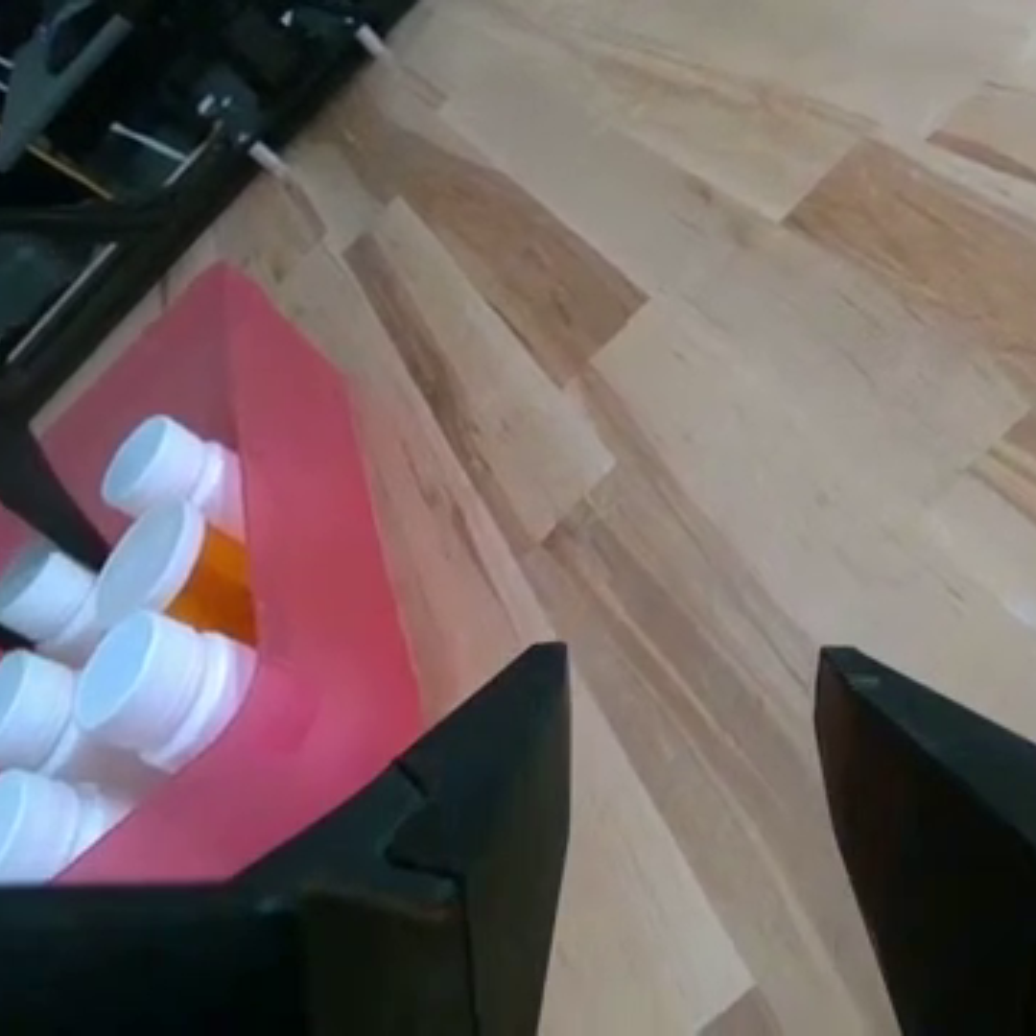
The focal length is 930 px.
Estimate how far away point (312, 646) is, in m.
0.25
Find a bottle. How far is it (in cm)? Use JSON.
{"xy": [162, 689], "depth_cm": 24.9}
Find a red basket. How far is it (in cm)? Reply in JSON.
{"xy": [277, 792], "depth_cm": 23.4}
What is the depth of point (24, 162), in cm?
108.9
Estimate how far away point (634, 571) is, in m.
0.26
